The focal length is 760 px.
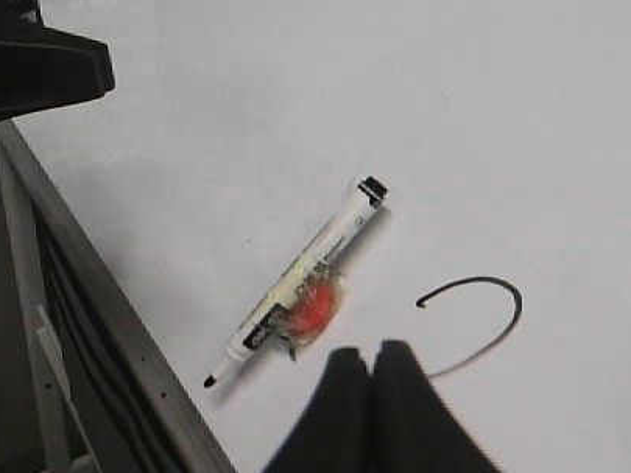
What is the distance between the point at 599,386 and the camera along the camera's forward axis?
0.292m

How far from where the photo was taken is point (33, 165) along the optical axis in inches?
24.82

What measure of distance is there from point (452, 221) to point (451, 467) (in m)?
0.295

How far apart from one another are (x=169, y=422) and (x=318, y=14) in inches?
10.68

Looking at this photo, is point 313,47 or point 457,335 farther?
point 313,47

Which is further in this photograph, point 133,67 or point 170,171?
point 133,67

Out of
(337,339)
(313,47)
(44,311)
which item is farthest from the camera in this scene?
(44,311)

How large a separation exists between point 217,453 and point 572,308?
192mm

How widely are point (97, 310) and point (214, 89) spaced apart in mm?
168

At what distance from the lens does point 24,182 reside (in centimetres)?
62.1

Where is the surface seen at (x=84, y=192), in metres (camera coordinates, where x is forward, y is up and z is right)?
(0.574, 0.033, -0.168)

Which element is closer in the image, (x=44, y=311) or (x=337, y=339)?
(x=337, y=339)

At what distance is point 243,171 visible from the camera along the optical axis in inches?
18.86

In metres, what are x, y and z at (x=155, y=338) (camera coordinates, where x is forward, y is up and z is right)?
(0.460, -0.059, -0.093)

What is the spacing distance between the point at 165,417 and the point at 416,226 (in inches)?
6.65

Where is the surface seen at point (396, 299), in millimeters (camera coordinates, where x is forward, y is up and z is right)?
(368, -30, 39)

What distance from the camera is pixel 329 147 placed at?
1.450ft

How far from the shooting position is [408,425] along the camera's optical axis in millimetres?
87

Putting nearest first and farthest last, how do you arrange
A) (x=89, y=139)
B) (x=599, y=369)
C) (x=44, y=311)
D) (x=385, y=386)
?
(x=385, y=386) → (x=599, y=369) → (x=89, y=139) → (x=44, y=311)

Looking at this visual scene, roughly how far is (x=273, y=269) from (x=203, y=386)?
0.235ft

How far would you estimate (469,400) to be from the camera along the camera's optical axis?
32.3 cm

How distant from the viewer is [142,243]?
0.508 metres

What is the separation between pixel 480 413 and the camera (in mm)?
318
